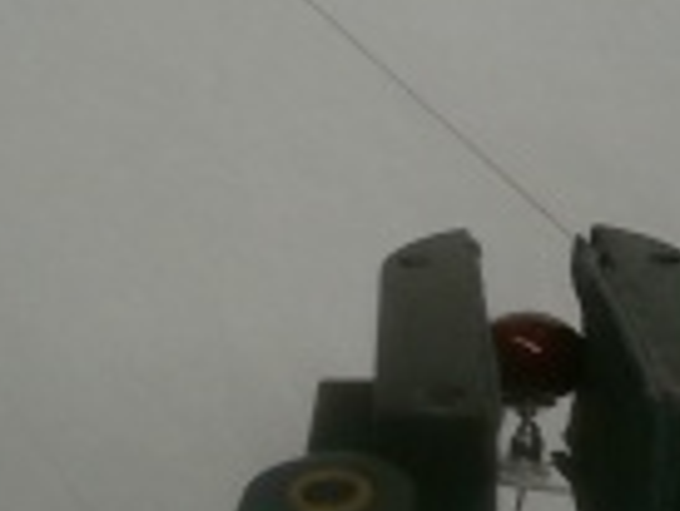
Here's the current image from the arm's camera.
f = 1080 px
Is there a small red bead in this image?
yes
